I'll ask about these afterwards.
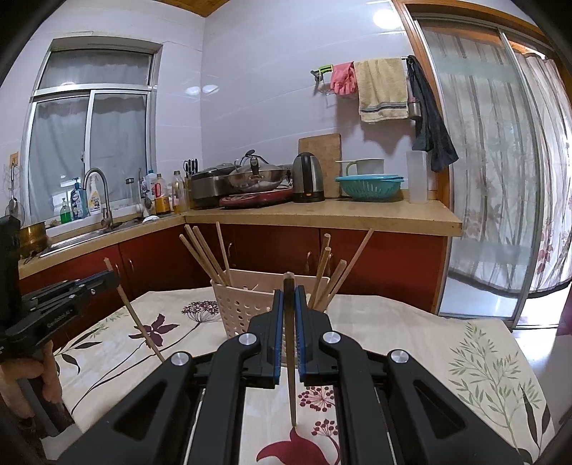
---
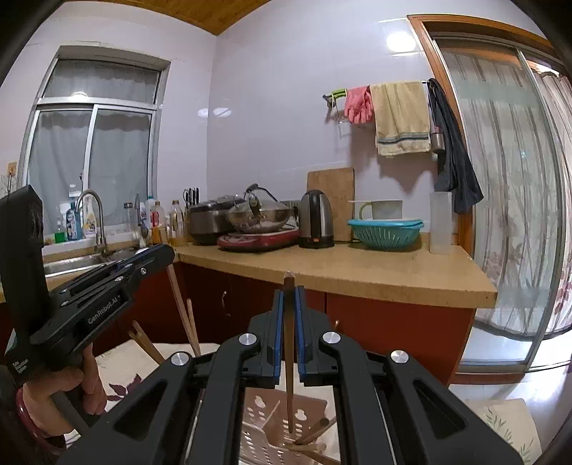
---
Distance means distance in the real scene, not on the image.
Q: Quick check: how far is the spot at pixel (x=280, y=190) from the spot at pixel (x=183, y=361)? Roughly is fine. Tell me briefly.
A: Straight line: 1.24 m.
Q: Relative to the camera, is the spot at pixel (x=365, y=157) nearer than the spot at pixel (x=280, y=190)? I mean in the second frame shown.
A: yes
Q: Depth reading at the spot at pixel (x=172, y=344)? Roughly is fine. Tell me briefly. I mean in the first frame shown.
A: 0.38 m or so.
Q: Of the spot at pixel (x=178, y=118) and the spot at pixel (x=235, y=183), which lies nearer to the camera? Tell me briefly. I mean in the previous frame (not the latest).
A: the spot at pixel (x=235, y=183)
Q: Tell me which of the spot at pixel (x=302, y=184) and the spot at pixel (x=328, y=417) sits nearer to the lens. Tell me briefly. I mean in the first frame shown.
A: Looks like the spot at pixel (x=328, y=417).
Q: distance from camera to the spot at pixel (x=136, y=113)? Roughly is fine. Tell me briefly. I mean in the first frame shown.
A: Around 1.27 m.
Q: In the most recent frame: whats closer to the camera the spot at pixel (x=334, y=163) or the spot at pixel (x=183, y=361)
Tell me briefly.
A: Going with the spot at pixel (x=183, y=361).
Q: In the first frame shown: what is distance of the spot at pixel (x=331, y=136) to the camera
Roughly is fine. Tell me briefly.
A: Depth: 1.08 m.
